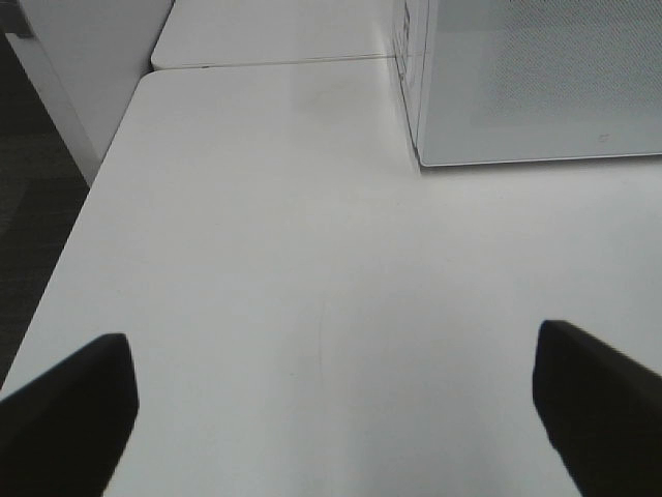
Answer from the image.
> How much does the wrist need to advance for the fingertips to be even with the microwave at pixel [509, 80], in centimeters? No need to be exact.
38 cm
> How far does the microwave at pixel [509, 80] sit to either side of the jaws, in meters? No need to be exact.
right: 0.17 m
